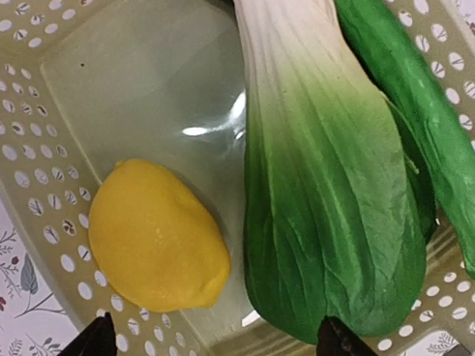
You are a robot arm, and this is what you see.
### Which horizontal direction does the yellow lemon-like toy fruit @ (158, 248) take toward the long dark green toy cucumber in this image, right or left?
Right

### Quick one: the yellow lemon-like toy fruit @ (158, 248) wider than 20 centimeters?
No

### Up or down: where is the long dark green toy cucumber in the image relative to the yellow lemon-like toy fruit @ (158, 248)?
Up

